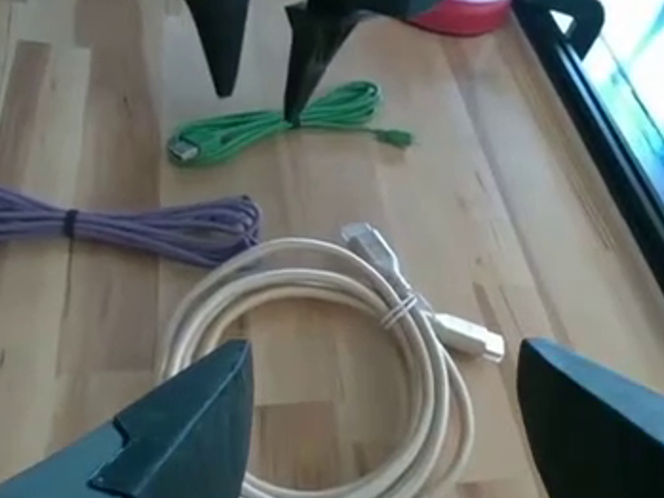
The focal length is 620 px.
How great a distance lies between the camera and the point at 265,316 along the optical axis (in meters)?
0.314

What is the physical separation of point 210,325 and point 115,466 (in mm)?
232

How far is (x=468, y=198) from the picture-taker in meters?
0.406

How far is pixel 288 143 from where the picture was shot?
39.4 cm

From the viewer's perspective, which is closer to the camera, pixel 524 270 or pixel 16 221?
pixel 16 221

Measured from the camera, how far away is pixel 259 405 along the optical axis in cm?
28.5

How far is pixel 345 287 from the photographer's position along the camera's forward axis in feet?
1.039

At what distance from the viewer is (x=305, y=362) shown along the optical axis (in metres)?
0.305

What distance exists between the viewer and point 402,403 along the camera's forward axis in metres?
0.304

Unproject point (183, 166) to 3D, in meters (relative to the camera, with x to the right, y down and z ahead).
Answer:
(-0.087, -0.048, 0.361)

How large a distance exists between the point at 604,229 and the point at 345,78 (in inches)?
8.31

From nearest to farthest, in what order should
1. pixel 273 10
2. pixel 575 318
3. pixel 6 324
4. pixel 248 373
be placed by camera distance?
pixel 248 373
pixel 6 324
pixel 575 318
pixel 273 10

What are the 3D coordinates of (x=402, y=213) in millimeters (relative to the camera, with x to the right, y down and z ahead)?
(44, -22, 383)

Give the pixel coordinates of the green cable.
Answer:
(234, 134)

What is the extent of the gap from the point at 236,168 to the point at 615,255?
0.255 metres

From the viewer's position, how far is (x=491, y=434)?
30.7 centimetres

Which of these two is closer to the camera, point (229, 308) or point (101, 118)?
point (229, 308)

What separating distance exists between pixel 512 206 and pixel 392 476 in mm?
216
